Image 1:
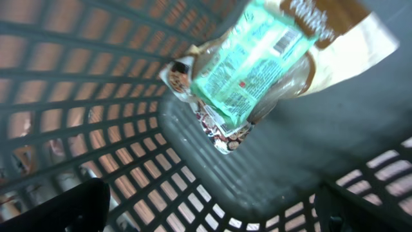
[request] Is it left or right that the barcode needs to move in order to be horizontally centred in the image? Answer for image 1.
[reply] left
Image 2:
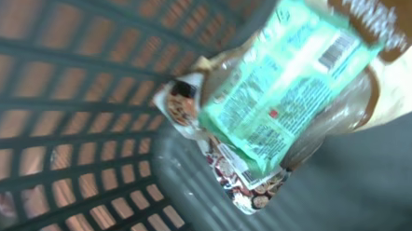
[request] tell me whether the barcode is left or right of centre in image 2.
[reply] right
